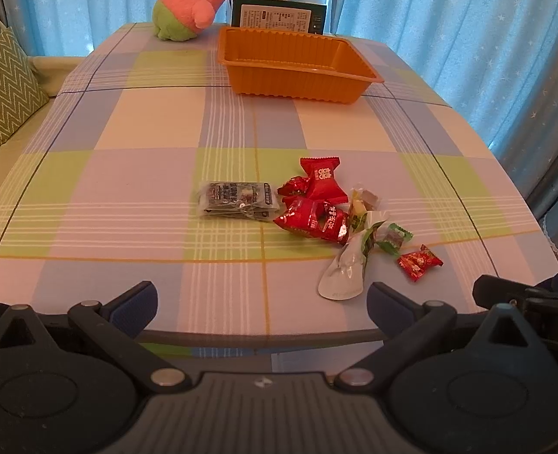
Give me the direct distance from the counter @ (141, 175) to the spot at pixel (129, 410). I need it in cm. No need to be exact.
36 centimeters
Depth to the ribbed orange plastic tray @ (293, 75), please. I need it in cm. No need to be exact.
47 centimeters
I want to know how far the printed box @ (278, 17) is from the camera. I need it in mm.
588 millimeters
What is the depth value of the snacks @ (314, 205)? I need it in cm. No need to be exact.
33 centimeters
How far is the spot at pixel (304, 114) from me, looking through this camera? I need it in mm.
499 millimeters
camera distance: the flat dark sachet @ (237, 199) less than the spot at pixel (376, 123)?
yes
